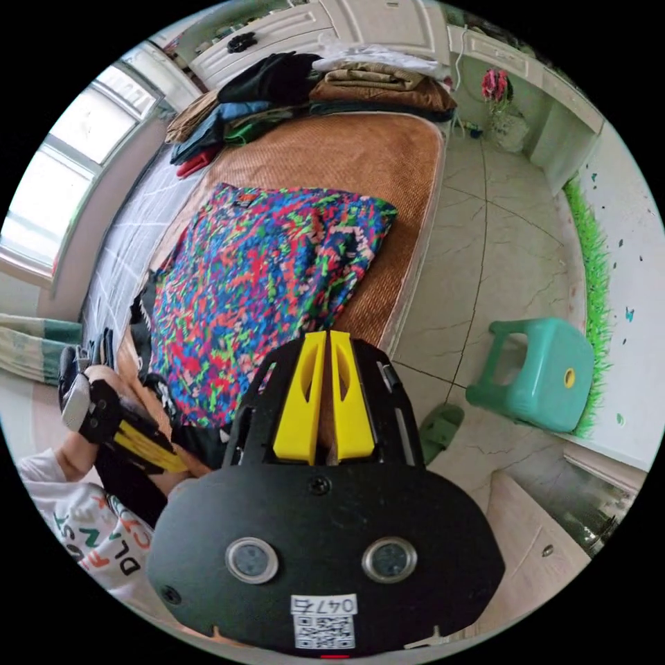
What's farther from the viewpoint: the point at (499, 255) or the point at (325, 281)?
a: the point at (499, 255)
b: the point at (325, 281)
=> a
The point at (163, 302) vs the point at (210, 366): is the first one farther from the camera?
a: Yes
b: No
=> a
What is the direct line distance between the point at (233, 400) and the point at (390, 192)?
a: 33.6 inches
b: 9.7 inches
c: 18.0 inches
d: 5.2 inches
=> c
Quick sanity check: the point at (390, 192) more than 28 inches out from the camera?
a: No
b: Yes
=> a
Please estimate how far the point at (163, 302) lies from the point at (334, 256).
a: 38.7 inches
b: 18.4 inches
c: 4.2 inches
d: 8.7 inches
=> b
How far from the camera would you say the point at (334, 256) is?
a: 32.3 inches
b: 11.0 inches
c: 18.8 inches
=> b
